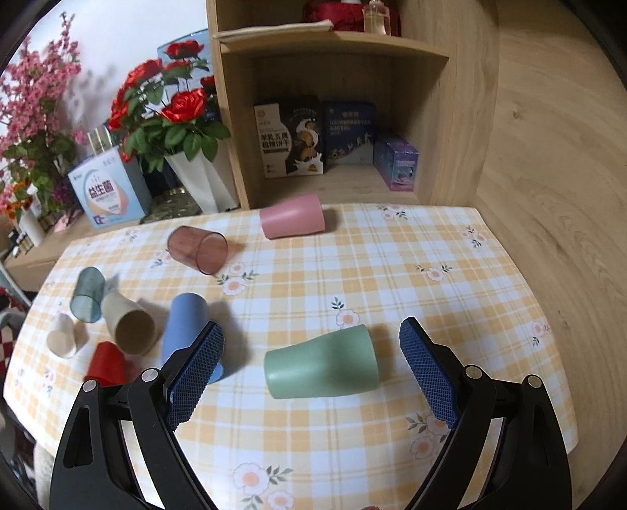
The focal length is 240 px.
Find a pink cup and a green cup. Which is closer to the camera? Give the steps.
Pink cup: at (292, 216), depth: about 39.7 cm
Green cup: at (321, 367), depth: about 20.2 cm
Comparison: 20.2 < 39.7
Closer: green cup
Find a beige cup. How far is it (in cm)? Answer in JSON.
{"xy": [129, 324], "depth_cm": 27.8}
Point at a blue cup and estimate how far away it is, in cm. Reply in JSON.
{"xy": [186, 326], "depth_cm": 23.5}
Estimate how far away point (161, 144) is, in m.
0.356
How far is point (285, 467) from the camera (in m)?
0.177
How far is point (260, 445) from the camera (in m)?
0.196
